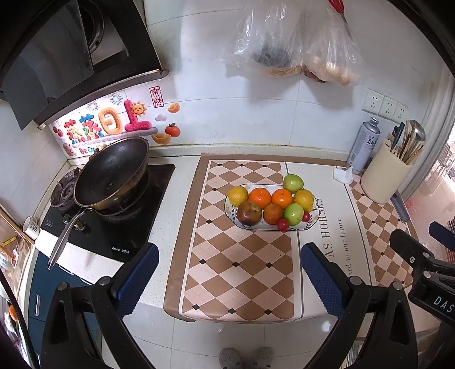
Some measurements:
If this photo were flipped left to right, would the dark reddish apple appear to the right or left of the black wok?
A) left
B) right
A
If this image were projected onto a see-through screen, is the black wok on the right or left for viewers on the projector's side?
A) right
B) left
B
